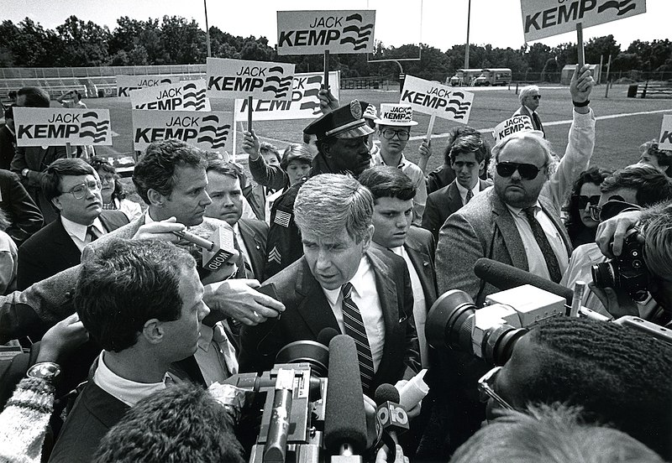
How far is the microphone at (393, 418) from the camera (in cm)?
147.9
